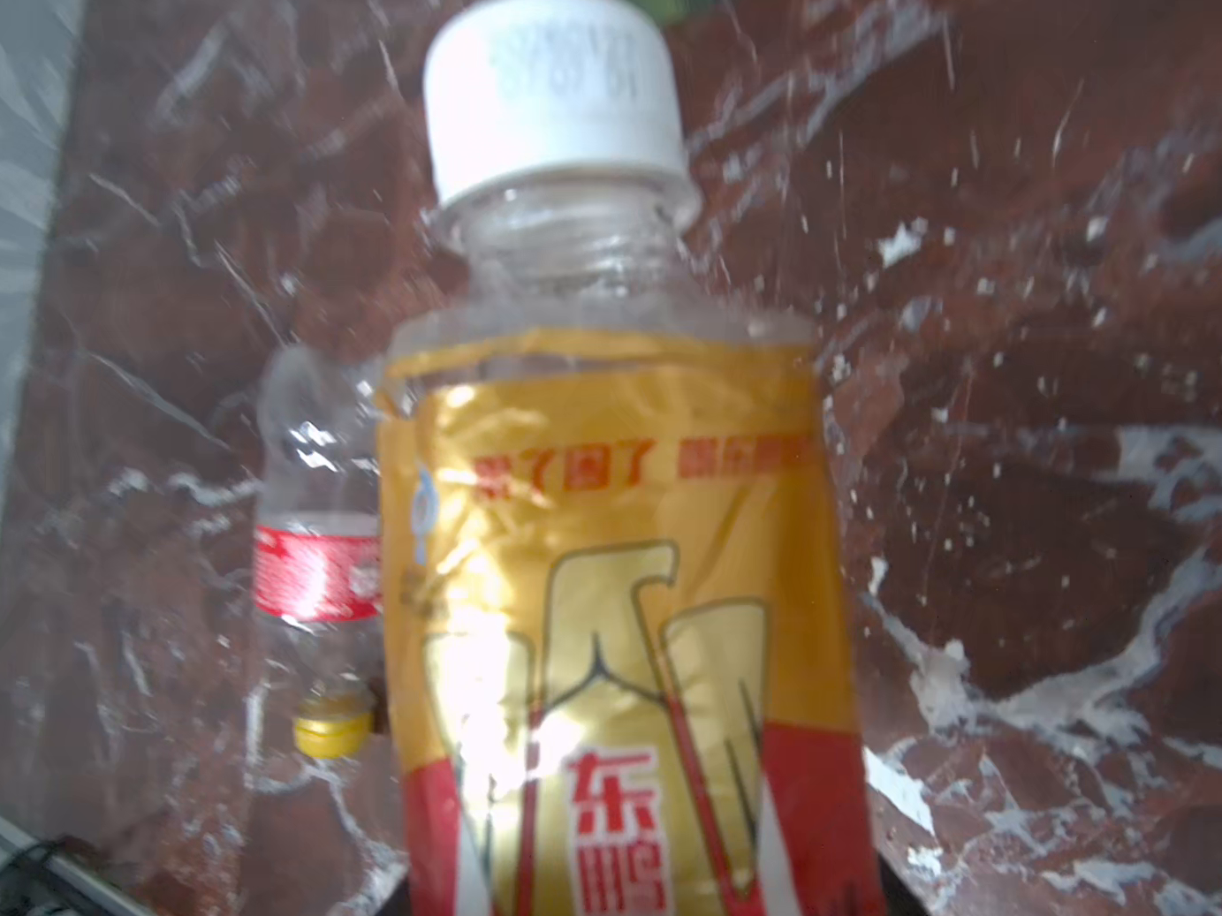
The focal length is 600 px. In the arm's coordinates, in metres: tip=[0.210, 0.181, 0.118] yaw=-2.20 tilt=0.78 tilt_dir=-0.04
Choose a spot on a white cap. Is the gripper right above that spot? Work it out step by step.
White cap: at (551, 91)
Going straight down, the gripper lands at: (638, 860)
Offset right in the image ≈ 0.007 m (measured parallel to the ground, though from here the point appears left of the landing spot)
Offset up in the image ≈ 0.096 m
Image right, in the arm's axes = (cos(yaw), sin(yaw)) = (cos(-2.20), sin(-2.20)) = (-0.589, -0.808)
Image up, in the arm's axes = (-sin(yaw), cos(yaw)) = (0.808, -0.589)
Move = offset right * image right + offset up * image up = 0.007 * (-0.589, -0.808) + 0.096 * (0.808, -0.589) = (0.073, -0.062) m
Target = tip + move = (0.210, 0.181) + (0.073, -0.062) = (0.283, 0.119) m
Length of the move = sqrt(0.073^2 + (-0.062)^2) = 0.096 m
Lined up (within 0.02 m)? 0.096 >= 0.02, so no
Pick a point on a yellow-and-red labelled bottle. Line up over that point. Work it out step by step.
Yellow-and-red labelled bottle: at (616, 636)
Going straight down, the gripper lands at: (638, 860)
Offset right in the image ≈ 0.014 m (measured parallel to the ground, though from here the point appears left of the landing spot)
Offset up in the image ≈ 0.034 m
Image right, in the arm's axes = (cos(yaw), sin(yaw)) = (cos(-2.20), sin(-2.20)) = (-0.589, -0.808)
Image up, in the arm's axes = (-sin(yaw), cos(yaw)) = (0.808, -0.589)
Move = offset right * image right + offset up * image up = 0.014 * (-0.589, -0.808) + 0.034 * (0.808, -0.589) = (0.019, -0.031) m
Target = tip + move = (0.210, 0.181) + (0.019, -0.031) = (0.229, 0.150) m
Length of the move = sqrt(0.019^2 + (-0.031)^2) = 0.036 m
Lined up already (within 0.02 m)? 0.036 >= 0.02, so no
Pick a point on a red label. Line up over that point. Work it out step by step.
Red label: at (315, 573)
Going straight down, the gripper lands at: (638, 860)
Offset right in the image ≈ -0.171 m
Offset up in the image ≈ 0.051 m
Image right, in the arm's axes = (cos(yaw), sin(yaw)) = (cos(-2.20), sin(-2.20)) = (-0.589, -0.808)
Image up, in the arm's axes = (-sin(yaw), cos(yaw)) = (0.808, -0.589)
Move = offset right * image right + offset up * image up = -0.171 * (-0.589, -0.808) + 0.051 * (0.808, -0.589) = (0.142, 0.108) m
Target = tip + move = (0.210, 0.181) + (0.142, 0.108) = (0.352, 0.289) m
Length of the move = sqrt(0.142^2 + 0.108^2) = 0.178 m
Lined up already (within 0.02 m)? 0.178 >= 0.02, so no
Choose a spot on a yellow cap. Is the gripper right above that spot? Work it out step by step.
Yellow cap: at (327, 739)
Going straight down, the gripper lands at: (638, 860)
Offset right in the image ≈ -0.194 m
Offset up in the image ≈ -0.012 m (measured parallel to the ground, though from here the point appears above the landing spot)
Image right, in the arm's axes = (cos(yaw), sin(yaw)) = (cos(-2.20), sin(-2.20)) = (-0.589, -0.808)
Image up, in the arm's axes = (-sin(yaw), cos(yaw)) = (0.808, -0.589)
Move = offset right * image right + offset up * image up = -0.194 * (-0.589, -0.808) + (-0.012) * (0.808, -0.589) = (0.105, 0.164) m
Target = tip + move = (0.210, 0.181) + (0.105, 0.164) = (0.315, 0.345) m
Length of the move = sqrt(0.105^2 + 0.164^2) = 0.195 m
Lined up (within 0.02 m)? 0.195 >= 0.02, so no
